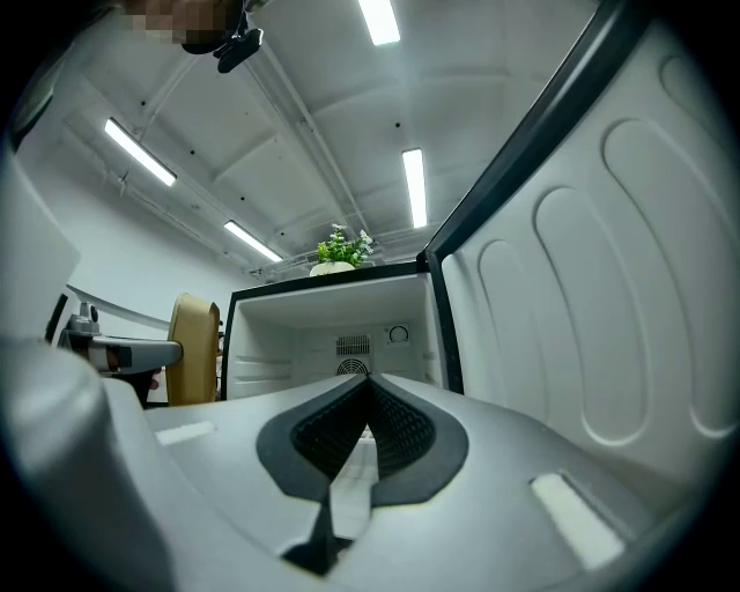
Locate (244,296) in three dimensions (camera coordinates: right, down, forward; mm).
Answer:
(-256, 9, 312)

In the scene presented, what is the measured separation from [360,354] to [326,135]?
2619 millimetres

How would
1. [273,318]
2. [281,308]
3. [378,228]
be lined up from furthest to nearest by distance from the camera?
[378,228] > [273,318] > [281,308]

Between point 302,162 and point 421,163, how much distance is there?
58.63 inches

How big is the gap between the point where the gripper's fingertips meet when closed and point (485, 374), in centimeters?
10.2

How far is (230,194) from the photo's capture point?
2.17 meters

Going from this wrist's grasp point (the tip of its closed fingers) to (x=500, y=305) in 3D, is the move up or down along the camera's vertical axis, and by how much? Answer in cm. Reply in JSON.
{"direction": "up", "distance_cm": 4.2}

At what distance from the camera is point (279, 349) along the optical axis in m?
0.40

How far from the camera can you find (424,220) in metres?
2.27

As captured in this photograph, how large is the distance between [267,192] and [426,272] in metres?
3.15

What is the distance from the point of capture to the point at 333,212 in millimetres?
2688

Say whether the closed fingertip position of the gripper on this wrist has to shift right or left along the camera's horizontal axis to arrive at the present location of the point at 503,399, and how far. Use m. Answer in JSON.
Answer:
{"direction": "right", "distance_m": 0.108}

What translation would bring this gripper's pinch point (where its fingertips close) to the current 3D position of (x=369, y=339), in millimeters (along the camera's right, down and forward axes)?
(5, 68, 332)

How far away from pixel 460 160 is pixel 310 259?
10.700 ft

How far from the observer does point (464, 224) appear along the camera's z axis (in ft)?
0.48

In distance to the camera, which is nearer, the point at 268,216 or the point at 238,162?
the point at 238,162

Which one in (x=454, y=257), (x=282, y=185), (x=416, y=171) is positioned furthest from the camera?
(x=282, y=185)

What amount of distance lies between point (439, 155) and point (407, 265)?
113.11 inches

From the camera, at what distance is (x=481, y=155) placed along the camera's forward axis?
2015mm

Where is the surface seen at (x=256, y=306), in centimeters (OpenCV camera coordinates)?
(-23.2, 3.0, 31.8)

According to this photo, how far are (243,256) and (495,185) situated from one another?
442.6cm

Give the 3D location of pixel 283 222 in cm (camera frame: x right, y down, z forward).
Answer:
(-164.9, -133.2, 300.7)

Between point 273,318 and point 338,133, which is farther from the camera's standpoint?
point 338,133

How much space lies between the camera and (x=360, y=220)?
3.18m

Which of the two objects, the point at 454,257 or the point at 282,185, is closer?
the point at 454,257

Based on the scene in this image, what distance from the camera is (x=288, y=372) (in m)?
0.42

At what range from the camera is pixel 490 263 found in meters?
0.13
